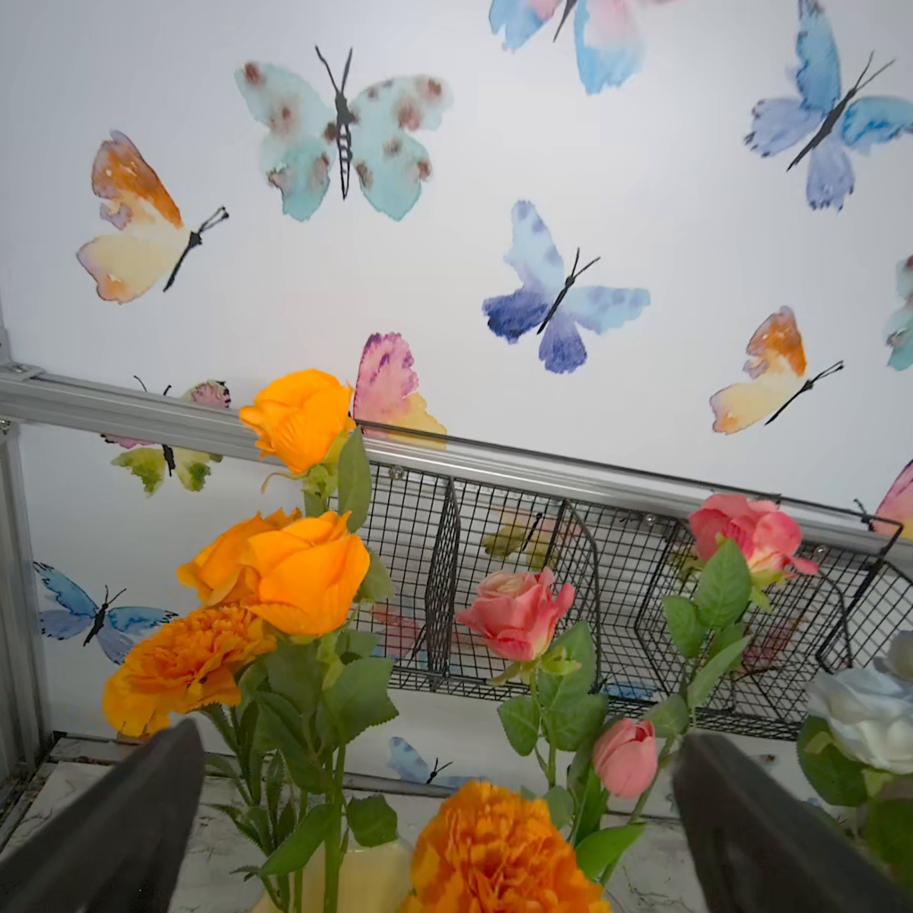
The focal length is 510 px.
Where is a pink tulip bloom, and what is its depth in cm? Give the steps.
Pixel: (736, 518)
Edges: (746, 561), (771, 501)
Size in pixels = sqrt((771 - 746)^2 + (561 - 501)^2) = 65 px
True size ≈ 4.6 cm
Depth = focal length * true size / size in pixels = 510 * 4.6 / 65 = 36.1 cm
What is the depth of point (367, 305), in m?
0.426
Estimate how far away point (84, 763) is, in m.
0.548
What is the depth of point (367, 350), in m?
0.441
